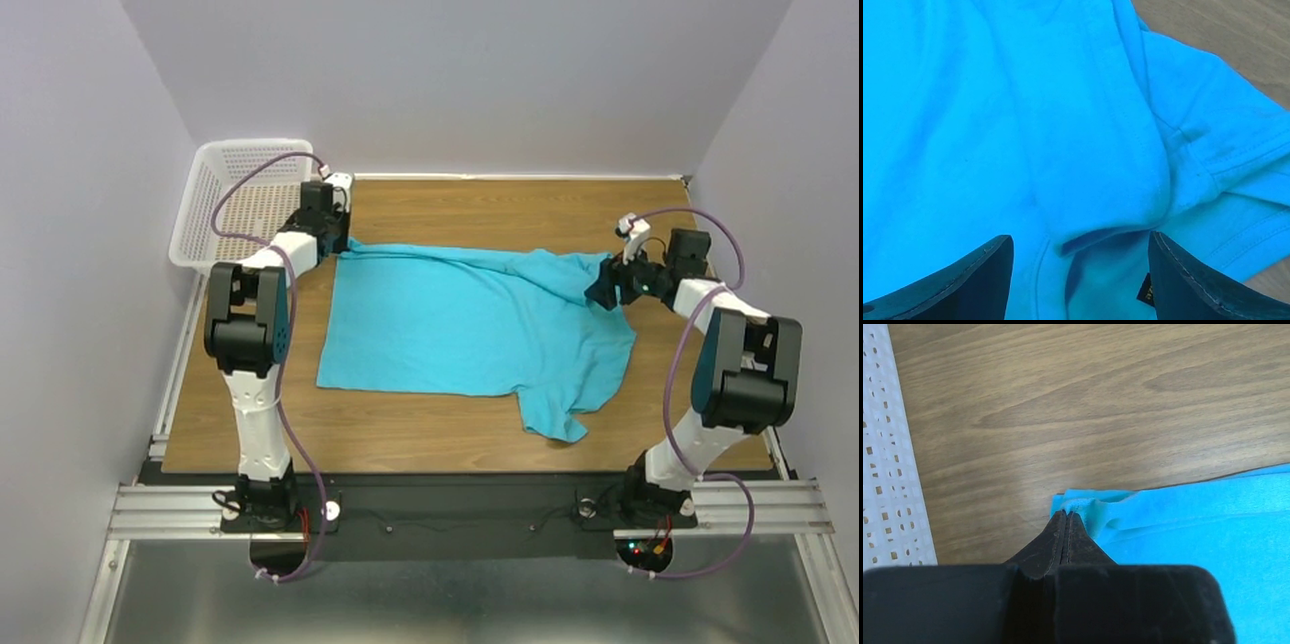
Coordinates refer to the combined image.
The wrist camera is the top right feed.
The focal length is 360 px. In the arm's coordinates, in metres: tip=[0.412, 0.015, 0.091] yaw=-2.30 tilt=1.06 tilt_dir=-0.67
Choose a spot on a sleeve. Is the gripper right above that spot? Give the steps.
Sleeve: at (1275, 170)
Spot straight below the gripper: (1092, 246)
Offset right in the picture ≈ 0.098 m
Offset up in the picture ≈ 0.038 m
Picture right, in the arm's axes = (cos(yaw), sin(yaw)) = (cos(-2.30), sin(-2.30)) = (-0.666, -0.746)
Picture up, in the arm's axes = (-sin(yaw), cos(yaw)) = (0.746, -0.666)
Move = offset right × picture right + offset up × picture up = 0.098 × (-0.666, -0.746) + 0.038 × (0.746, -0.666) = (-0.037, -0.098) m
Target = tip + move = (0.412, 0.015) + (-0.037, -0.098) = (0.375, -0.083) m
Distance to move = √((-0.037)² + (-0.098)²) = 0.105 m
Lined up (within 0.02 m)? 0.105 ≥ 0.02, so no
